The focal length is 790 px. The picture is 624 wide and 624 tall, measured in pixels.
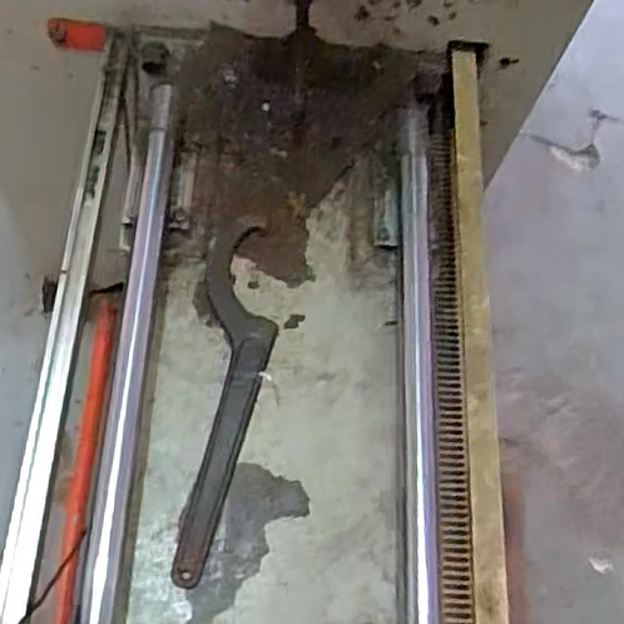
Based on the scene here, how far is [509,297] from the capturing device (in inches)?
59.77

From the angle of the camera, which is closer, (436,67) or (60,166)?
(436,67)

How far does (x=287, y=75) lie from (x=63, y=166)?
0.488 metres

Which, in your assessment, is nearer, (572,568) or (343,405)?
(343,405)

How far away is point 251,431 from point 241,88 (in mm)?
349

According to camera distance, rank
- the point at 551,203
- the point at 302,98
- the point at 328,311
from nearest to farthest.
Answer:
the point at 328,311, the point at 302,98, the point at 551,203

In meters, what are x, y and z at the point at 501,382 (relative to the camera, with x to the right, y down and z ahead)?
(0.348, 0.130, 1.464)

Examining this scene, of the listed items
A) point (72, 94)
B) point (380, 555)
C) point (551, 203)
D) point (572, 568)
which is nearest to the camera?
point (380, 555)

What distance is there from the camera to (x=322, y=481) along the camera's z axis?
25.59 inches

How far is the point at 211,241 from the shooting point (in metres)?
0.716

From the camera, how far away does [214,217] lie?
72.9 cm

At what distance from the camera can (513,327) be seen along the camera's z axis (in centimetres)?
149.9

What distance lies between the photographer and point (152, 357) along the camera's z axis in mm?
689

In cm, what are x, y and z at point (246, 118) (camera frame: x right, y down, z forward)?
(-6.5, -19.1, 77.5)

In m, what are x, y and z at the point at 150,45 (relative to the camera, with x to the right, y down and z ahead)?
(-0.172, -0.284, 0.832)

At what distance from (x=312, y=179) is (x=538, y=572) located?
0.880m

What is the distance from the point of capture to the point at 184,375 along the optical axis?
678 millimetres

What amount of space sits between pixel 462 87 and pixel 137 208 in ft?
1.197

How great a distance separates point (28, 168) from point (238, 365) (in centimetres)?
67.7

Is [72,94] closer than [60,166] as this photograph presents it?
Yes

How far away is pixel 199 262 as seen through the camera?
711mm

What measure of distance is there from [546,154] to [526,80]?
827mm

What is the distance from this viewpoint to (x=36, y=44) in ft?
2.820
